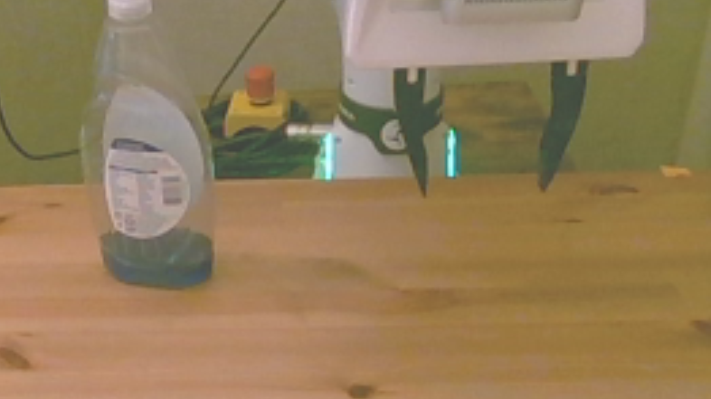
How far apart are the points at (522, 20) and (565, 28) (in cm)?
3.0
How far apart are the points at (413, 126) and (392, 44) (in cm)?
6.4
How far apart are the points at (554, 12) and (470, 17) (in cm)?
5.5
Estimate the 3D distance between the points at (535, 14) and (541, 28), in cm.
1.0
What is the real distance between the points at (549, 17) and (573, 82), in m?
0.053
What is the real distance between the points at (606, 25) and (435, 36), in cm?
11.2
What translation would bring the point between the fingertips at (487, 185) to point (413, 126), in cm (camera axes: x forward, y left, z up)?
-3.2, 5.9, 4.0
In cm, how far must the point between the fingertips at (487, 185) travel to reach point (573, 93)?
9.0
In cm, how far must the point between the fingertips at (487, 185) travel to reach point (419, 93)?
9.4
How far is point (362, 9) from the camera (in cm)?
69.1
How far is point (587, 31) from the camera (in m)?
0.699
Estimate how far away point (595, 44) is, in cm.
70.3
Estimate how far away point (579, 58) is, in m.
0.716
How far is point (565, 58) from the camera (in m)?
0.710
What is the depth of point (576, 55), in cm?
70.8
